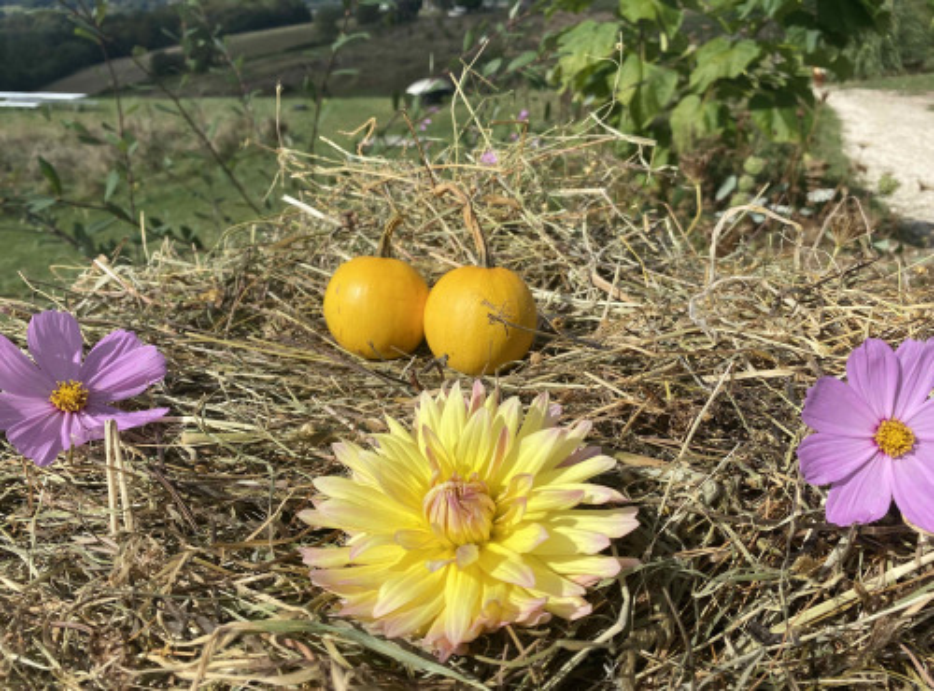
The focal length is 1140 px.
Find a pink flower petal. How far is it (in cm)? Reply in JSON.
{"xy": [118, 417], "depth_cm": 58.8}
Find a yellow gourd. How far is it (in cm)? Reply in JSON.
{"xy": [479, 309], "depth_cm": 64.3}
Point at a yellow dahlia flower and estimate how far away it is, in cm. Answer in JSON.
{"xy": [469, 521], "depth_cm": 48.7}
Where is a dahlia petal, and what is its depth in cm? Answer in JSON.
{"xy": [598, 521], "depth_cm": 49.0}
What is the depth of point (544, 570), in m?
0.48
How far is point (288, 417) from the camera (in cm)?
60.8
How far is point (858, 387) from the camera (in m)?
0.52
